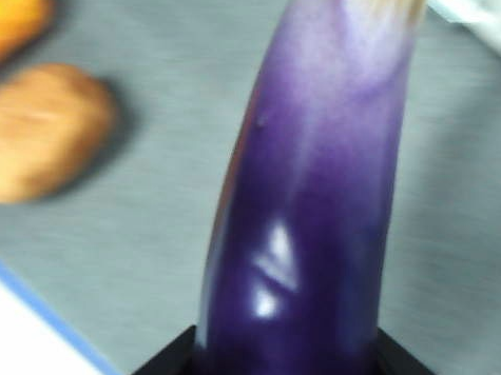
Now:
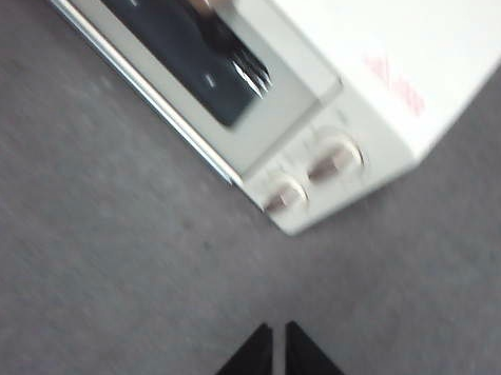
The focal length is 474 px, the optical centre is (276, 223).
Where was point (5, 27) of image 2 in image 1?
out of view
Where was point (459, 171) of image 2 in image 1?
out of view
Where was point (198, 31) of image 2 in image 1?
out of view
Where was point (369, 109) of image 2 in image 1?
out of view
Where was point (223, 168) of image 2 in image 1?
[451, 3]
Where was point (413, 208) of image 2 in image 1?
out of view
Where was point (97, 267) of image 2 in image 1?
hidden
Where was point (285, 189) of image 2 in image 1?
out of view
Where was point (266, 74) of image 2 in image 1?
out of view
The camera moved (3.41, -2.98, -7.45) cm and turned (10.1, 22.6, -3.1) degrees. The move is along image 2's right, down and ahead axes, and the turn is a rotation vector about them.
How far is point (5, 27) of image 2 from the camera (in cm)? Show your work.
Same point in image 1: out of view, so can't triangulate
Depth by eye ≈ 39.9 cm
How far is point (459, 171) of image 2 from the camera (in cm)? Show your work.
Same point in image 1: out of view, so can't triangulate
Depth by eye ≈ 57.3 cm
